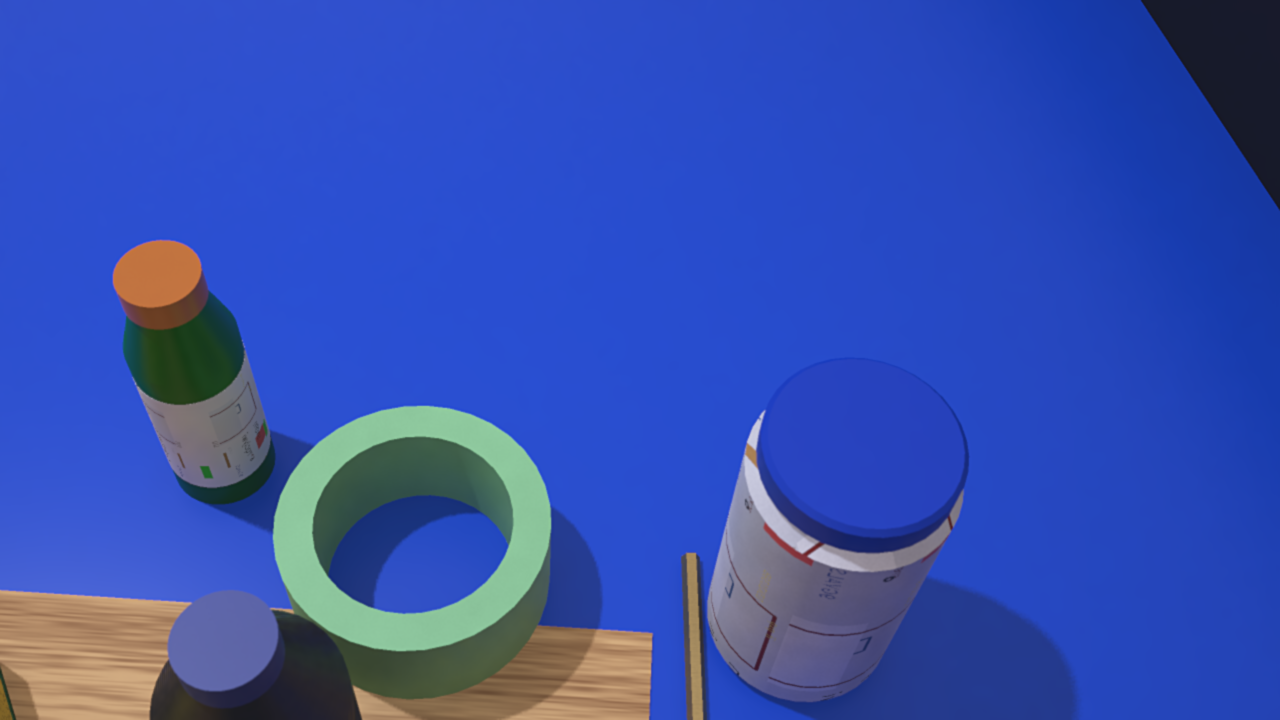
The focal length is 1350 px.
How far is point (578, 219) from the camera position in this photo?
0.673 meters

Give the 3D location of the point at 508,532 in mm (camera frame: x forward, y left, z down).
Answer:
(556, 54, 71)

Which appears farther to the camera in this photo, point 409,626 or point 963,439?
point 409,626

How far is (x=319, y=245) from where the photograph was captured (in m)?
0.652

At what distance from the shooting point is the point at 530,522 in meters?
0.520

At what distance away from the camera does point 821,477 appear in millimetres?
432

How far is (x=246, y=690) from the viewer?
0.374 m

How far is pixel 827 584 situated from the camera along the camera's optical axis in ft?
1.467

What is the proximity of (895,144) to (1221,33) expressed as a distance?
0.190 meters

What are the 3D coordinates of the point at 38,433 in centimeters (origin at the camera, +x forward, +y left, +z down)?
(58.3, 25.9, 3.2)

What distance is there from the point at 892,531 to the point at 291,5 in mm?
490

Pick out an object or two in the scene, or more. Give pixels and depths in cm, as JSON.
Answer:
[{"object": "jar", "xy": [834, 525], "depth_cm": 42.4}, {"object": "bottle", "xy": [193, 374], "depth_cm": 49.5}]

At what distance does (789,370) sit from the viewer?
629 mm

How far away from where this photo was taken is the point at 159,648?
0.531 m

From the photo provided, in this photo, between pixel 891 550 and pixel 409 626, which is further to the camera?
pixel 409 626

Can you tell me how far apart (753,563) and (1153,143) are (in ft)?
1.312

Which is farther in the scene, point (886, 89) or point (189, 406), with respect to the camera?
point (886, 89)

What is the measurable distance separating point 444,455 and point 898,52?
14.65 inches
